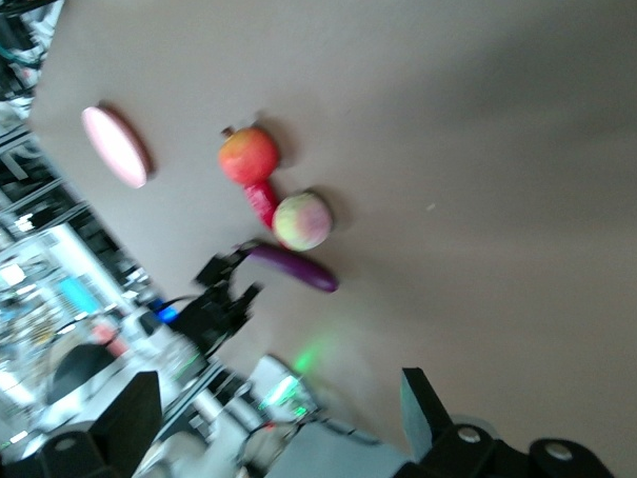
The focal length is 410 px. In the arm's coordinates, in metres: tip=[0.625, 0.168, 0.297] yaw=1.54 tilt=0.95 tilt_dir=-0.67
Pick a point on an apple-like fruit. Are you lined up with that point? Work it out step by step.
Apple-like fruit: at (302, 221)
Where the gripper would land, going straight down: (529, 88)
Error right in the picture ≈ -0.189 m
Error up in the picture ≈ -0.234 m
Picture right, in the arm's axes = (cos(yaw), sin(yaw)) = (cos(1.54), sin(1.54)) = (0.031, 1.000)
Picture up, in the arm's axes = (-sin(yaw), cos(yaw)) = (-1.000, 0.031)
Move = error right × picture right + error up × picture up = -0.189 × (0.031, 1.000) + (-0.234) × (-1.000, 0.031) = (0.228, -0.196) m
Goal = tip + move = (0.625, 0.168) + (0.228, -0.196) = (0.853, -0.028) m
Distance to move = √(0.228² + (-0.196)²) = 0.301 m
Lined up (within 0.02 m)? 0.301 ≥ 0.02, so no
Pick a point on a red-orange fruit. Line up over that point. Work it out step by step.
Red-orange fruit: at (249, 155)
Where the gripper would land, going straight down: (529, 88)
Error right in the picture ≈ -0.281 m
Error up in the picture ≈ -0.170 m
Picture right, in the arm's axes = (cos(yaw), sin(yaw)) = (cos(1.54), sin(1.54)) = (0.031, 1.000)
Picture up, in the arm's axes = (-sin(yaw), cos(yaw)) = (-1.000, 0.031)
Move = error right × picture right + error up × picture up = -0.281 × (0.031, 1.000) + (-0.170) × (-1.000, 0.031) = (0.161, -0.286) m
Goal = tip + move = (0.625, 0.168) + (0.161, -0.286) = (0.786, -0.118) m
Distance to move = √(0.161² + (-0.286)²) = 0.328 m
Lined up before moving (within 0.02 m)? 0.328 ≥ 0.02, so no
